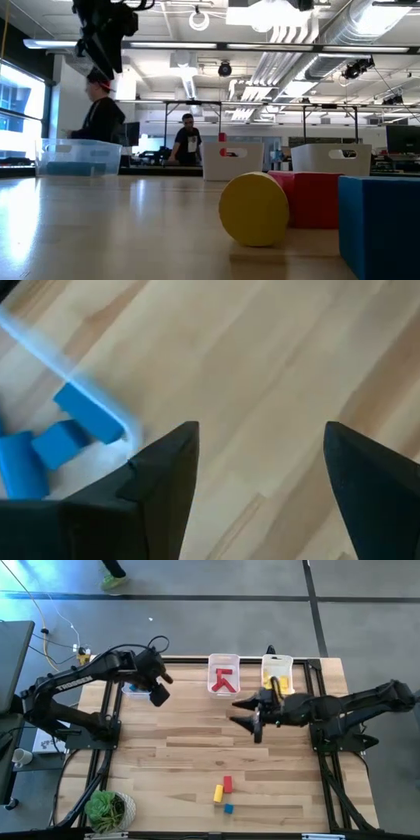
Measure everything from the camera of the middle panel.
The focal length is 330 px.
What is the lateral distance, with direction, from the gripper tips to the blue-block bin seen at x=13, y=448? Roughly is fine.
20 cm to the left
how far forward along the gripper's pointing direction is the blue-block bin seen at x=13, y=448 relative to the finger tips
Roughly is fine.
about 14 cm
